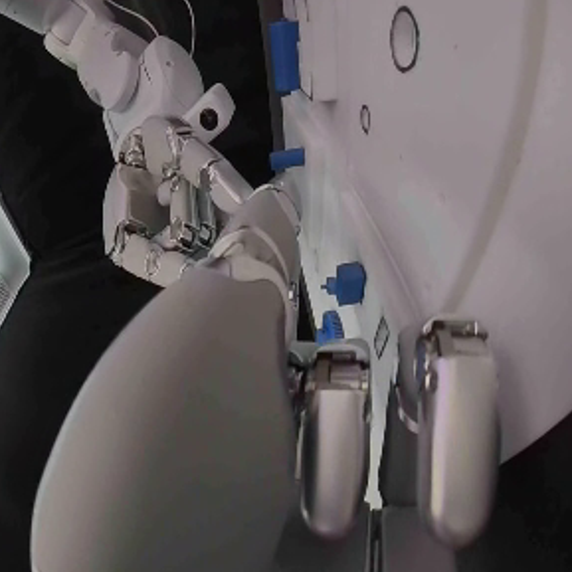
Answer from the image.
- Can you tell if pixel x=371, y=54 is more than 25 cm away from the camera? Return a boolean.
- false
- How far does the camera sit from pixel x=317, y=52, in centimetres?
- about 16.9 cm
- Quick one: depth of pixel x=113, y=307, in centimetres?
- about 97.7 cm
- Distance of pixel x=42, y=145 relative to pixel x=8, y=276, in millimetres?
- about 786 mm
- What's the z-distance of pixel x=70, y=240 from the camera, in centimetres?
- about 121.1 cm
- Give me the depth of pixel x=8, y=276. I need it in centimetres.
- about 106.2 cm
